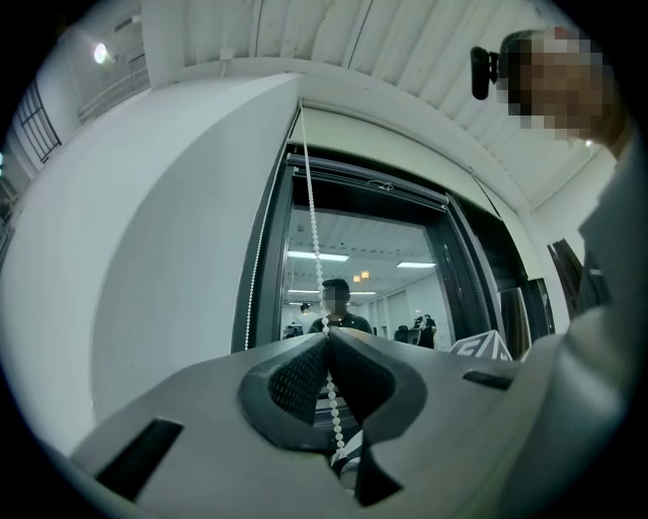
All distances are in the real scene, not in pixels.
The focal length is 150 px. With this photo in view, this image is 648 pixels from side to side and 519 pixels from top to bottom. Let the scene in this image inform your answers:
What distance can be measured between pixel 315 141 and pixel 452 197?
762 millimetres

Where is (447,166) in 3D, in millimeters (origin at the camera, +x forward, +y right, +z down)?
(846, 912, -675)

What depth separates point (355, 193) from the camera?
558 millimetres

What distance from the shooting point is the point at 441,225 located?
65.5 centimetres

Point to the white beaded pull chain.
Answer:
[315, 235]

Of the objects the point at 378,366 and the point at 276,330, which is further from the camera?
the point at 276,330

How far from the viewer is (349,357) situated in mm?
80

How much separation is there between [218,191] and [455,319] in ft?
2.887

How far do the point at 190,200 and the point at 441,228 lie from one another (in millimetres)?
910

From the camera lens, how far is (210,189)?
14.6cm

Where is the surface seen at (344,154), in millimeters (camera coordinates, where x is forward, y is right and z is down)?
(530, 82, -406)

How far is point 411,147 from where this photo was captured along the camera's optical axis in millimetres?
784

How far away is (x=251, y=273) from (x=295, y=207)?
395 mm

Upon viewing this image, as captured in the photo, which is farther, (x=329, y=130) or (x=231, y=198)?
(x=329, y=130)

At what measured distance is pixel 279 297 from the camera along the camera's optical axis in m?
0.303

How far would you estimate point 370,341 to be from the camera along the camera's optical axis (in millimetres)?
82

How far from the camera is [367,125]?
2.523 feet
